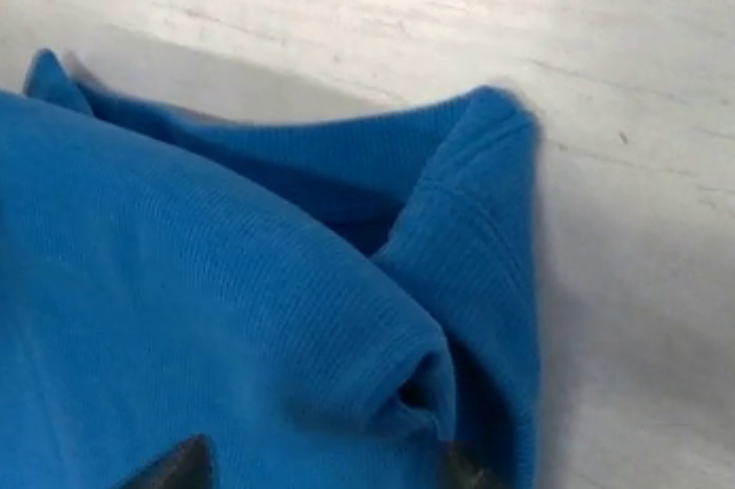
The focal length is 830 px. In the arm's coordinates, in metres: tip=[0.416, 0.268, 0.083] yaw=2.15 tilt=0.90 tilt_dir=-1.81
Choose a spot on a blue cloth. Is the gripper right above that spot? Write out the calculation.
Blue cloth: pixel (306, 297)
Where the gripper would land: (396, 429)
Offset right in the image ≈ -0.015 m
Offset up in the image ≈ 0.026 m
Image right, in the arm's axes = (cos(yaw), sin(yaw)) = (cos(2.15), sin(2.15)) = (-0.547, 0.837)
Image up, in the arm's axes = (-sin(yaw), cos(yaw)) = (-0.837, -0.547)
Move = offset right · image right + offset up · image up = -0.015 · (-0.547, 0.837) + 0.026 · (-0.837, -0.547) = (-0.014, -0.027) m
Goal = tip + move = (0.416, 0.268) + (-0.014, -0.027) = (0.402, 0.241) m
Length of the move = √((-0.014)² + (-0.027)²) = 0.030 m
Lined up (within 0.02 m)? 0.030 ≥ 0.02, so no
